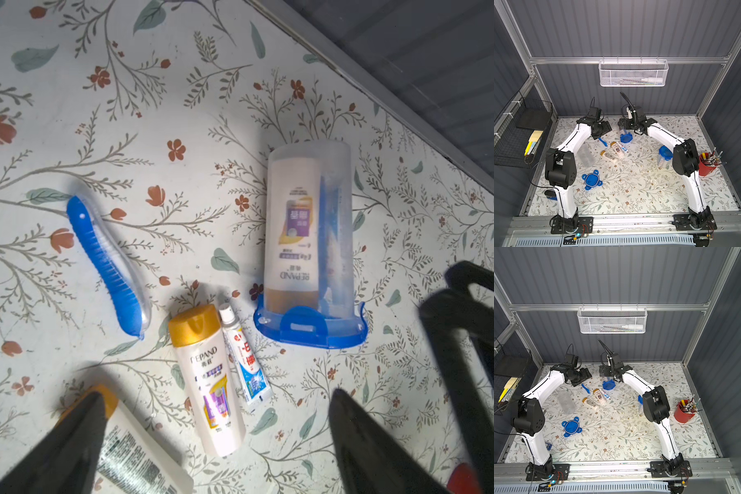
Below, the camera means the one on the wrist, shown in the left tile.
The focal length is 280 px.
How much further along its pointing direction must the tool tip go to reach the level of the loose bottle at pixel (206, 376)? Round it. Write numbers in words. four inches
